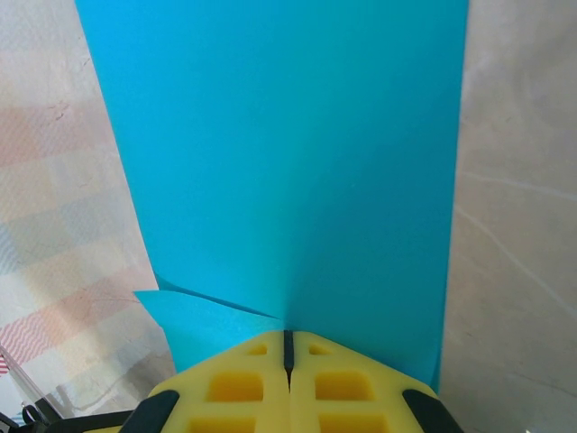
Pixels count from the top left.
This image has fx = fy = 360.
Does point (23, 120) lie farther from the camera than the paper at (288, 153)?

yes

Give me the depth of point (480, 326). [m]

0.061 m

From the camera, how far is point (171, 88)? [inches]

3.5 in

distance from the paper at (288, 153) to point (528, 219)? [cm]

4.3 cm

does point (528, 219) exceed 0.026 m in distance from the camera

yes

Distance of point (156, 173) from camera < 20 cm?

yes

